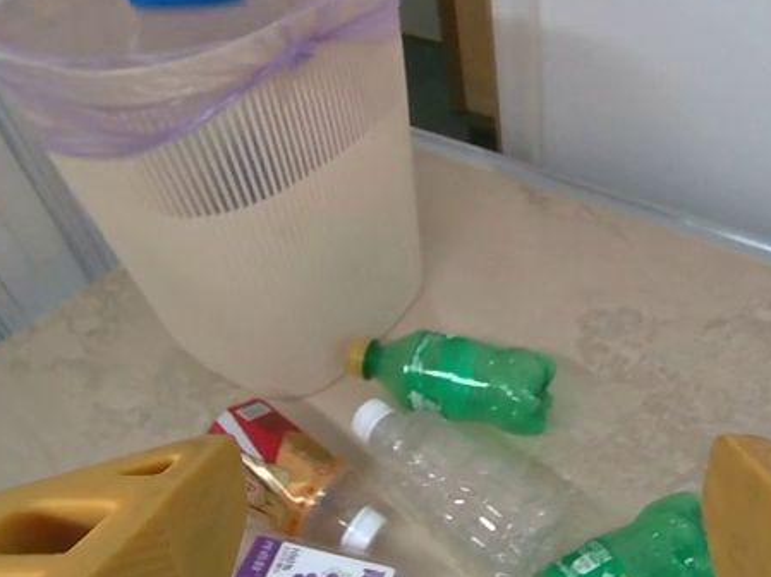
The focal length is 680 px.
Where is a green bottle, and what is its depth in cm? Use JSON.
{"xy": [620, 570], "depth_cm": 35.9}
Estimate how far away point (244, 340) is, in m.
0.501
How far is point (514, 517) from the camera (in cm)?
40.0
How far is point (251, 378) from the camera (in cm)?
53.5
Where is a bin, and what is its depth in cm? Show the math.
Position in the image: (251, 244)
Edge pixels: (63, 177), (410, 150)
Size in the image = sqrt((410 - 63)**2 + (177 - 150)**2) = 348 px
Actual size ~ 24.3 cm
Distance from the camera = focal length * actual size / size in the image = 680 * 24.3 / 348 = 47.5 cm
